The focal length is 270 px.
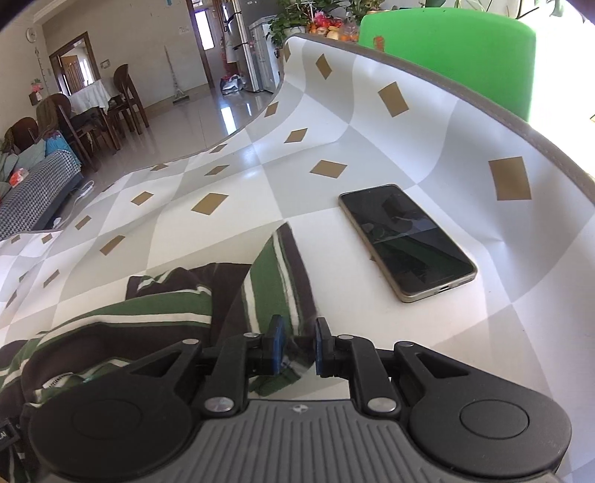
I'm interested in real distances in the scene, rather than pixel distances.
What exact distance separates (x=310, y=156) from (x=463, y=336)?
344mm

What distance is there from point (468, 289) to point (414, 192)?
0.153 metres

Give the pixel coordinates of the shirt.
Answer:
(275, 282)

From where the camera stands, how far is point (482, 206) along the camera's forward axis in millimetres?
249

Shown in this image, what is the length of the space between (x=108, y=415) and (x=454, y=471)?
0.238 feet

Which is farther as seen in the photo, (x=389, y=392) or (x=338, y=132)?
(x=338, y=132)

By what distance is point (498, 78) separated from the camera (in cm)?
19.2

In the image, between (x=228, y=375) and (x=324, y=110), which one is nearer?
(x=228, y=375)

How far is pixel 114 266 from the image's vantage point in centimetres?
31.2

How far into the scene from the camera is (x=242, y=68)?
101.07 inches

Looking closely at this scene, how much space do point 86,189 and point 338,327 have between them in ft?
6.812

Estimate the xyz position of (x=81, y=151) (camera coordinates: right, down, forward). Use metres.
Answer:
(-1.788, -0.880, 1.628)

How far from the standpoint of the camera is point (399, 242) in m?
0.238

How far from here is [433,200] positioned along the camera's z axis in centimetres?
29.6

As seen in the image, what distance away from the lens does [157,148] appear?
1.819 metres

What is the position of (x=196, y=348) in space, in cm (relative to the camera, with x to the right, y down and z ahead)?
(-3.4, 3.0, 8.3)

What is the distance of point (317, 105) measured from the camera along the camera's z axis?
506 mm

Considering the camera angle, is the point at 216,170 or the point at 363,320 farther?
the point at 216,170
